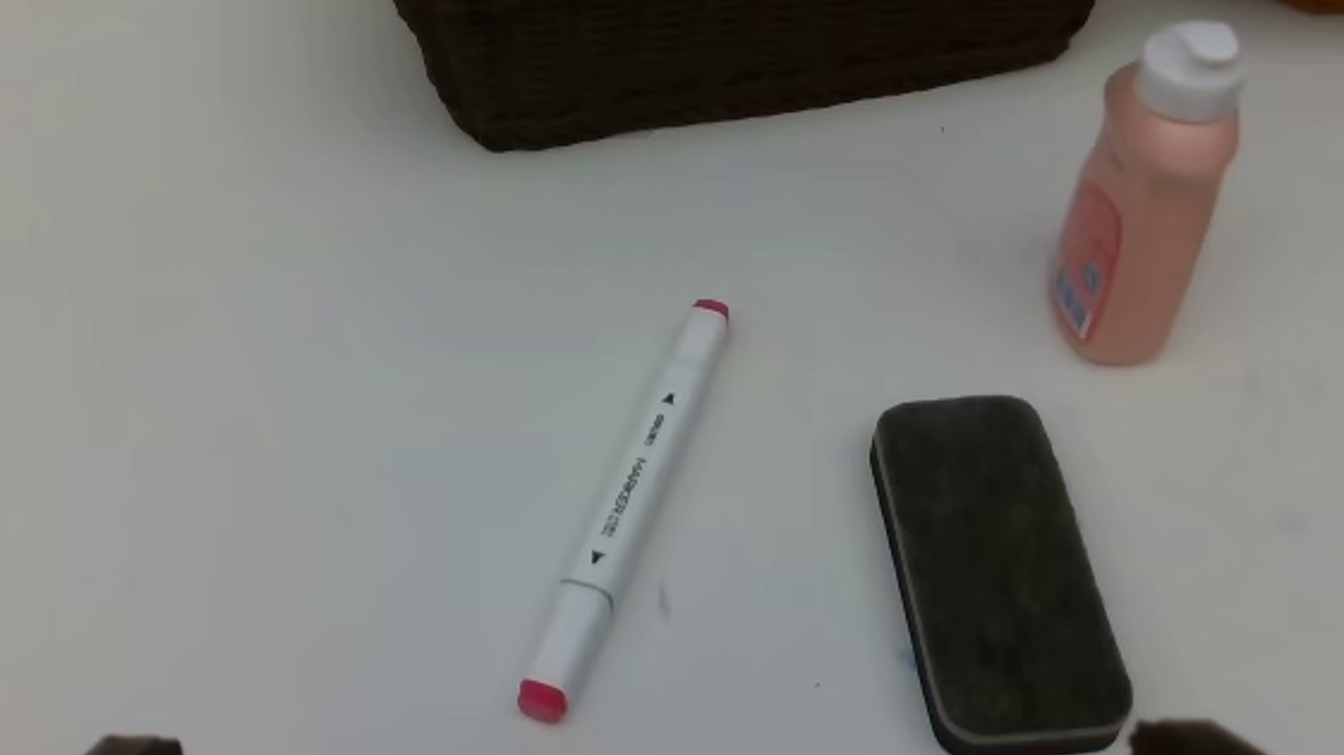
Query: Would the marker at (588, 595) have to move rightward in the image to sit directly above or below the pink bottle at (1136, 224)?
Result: yes
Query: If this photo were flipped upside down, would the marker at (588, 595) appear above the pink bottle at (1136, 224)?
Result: yes
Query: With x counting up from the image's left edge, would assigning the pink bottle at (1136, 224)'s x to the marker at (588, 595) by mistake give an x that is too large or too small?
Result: too large
